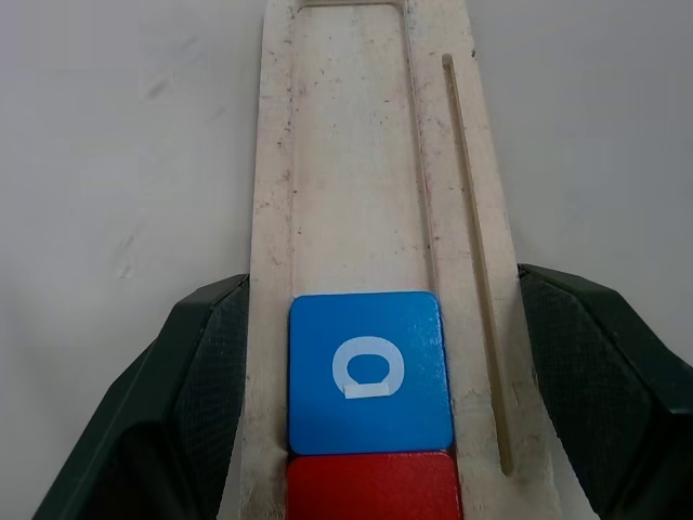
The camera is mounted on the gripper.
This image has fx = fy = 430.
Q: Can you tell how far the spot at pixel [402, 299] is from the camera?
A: roughly 92 mm
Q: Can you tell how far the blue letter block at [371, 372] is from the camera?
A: roughly 87 mm
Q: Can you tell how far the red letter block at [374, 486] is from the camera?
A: roughly 78 mm
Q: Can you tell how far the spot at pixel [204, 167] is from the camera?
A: roughly 116 mm
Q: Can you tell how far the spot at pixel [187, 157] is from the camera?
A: roughly 117 mm
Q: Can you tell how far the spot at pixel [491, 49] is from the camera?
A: roughly 127 mm
